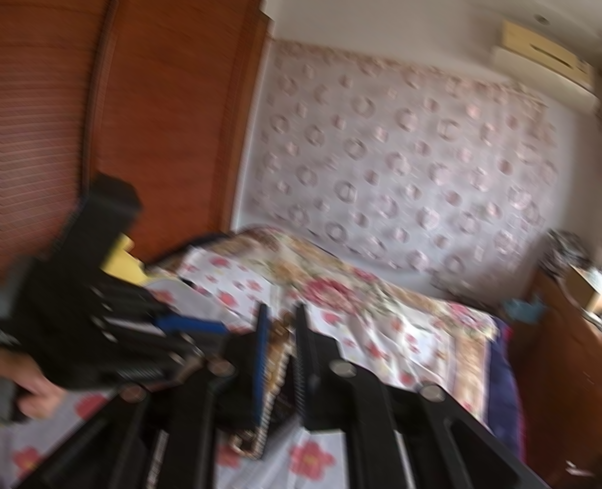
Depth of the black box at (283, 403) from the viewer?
33.0 centimetres.
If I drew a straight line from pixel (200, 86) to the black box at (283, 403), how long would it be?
114.7 centimetres.
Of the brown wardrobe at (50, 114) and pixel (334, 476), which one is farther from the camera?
The brown wardrobe at (50, 114).
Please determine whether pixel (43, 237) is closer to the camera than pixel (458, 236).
Yep.
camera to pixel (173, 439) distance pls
4.9 centimetres.
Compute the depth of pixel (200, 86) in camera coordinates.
99.5 centimetres.
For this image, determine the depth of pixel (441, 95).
161.1 centimetres.
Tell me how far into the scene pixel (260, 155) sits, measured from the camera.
227.5 centimetres.
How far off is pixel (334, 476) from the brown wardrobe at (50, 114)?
102.7 centimetres.
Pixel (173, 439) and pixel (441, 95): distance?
213.9 centimetres.
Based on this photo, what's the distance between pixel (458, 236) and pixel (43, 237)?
226.0 centimetres.
